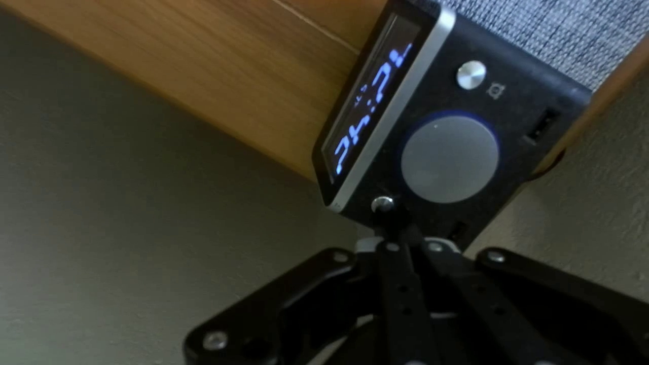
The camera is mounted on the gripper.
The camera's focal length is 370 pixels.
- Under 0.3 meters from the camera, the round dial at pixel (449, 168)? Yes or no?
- yes
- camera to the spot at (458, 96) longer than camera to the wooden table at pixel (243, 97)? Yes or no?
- no
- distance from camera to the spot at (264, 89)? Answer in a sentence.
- From the lens, the spot at (264, 89) is about 0.214 meters away.
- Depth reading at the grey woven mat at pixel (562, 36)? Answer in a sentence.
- Seen from the camera, the grey woven mat at pixel (562, 36) lies at a depth of 0.190 meters.
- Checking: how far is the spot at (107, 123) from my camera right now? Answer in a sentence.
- The spot at (107, 123) is at a depth of 0.516 meters.
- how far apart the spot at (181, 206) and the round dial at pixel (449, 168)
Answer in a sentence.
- From the spot at (181, 206) to the round dial at pixel (449, 168) it is 0.411 meters.
